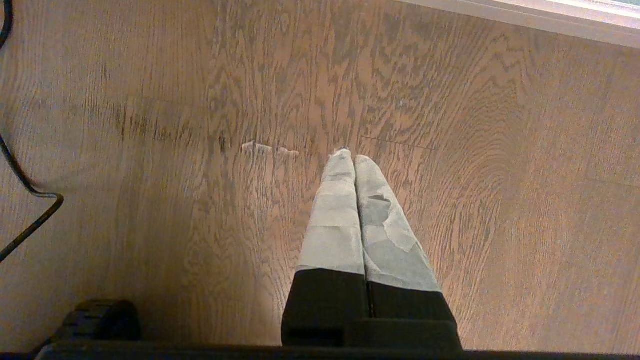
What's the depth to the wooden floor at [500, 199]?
54.2cm.

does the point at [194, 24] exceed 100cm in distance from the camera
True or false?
False.

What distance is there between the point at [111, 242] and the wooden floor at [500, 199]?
65.9cm.

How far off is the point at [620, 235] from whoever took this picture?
55.7cm.

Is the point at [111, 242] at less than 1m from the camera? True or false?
True.

